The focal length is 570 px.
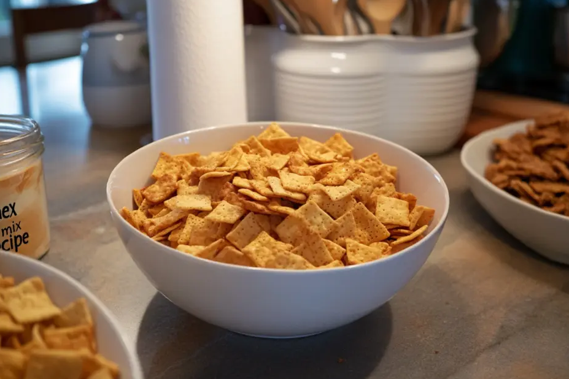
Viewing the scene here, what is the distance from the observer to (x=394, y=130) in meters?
1.13

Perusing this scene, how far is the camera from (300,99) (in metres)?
1.07

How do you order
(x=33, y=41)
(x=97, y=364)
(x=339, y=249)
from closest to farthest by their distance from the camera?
1. (x=97, y=364)
2. (x=339, y=249)
3. (x=33, y=41)

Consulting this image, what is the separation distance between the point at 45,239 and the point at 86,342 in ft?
1.17

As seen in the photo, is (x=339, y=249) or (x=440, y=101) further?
(x=440, y=101)

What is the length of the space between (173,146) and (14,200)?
0.71 ft

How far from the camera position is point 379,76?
1.07 meters

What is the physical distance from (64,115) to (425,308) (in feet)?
3.57

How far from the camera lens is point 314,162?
720mm

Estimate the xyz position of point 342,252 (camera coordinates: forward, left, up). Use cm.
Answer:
(59, -6, -7)

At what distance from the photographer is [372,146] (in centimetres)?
80

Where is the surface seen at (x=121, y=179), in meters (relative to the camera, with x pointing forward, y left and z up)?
(0.70, 0.20, 0.01)

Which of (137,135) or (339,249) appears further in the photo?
(137,135)

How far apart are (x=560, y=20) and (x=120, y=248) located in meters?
1.08

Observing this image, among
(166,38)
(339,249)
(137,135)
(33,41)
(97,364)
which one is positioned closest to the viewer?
(97,364)

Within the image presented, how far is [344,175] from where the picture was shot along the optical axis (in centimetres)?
67

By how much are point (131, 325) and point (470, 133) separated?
0.87 metres

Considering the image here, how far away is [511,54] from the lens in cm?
148

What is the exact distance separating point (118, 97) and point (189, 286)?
860 millimetres

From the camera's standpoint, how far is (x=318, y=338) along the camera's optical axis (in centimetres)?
63

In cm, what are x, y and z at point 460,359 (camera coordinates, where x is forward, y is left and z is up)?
(61, -19, -18)

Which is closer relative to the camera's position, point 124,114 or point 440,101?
point 440,101

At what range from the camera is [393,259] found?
52cm
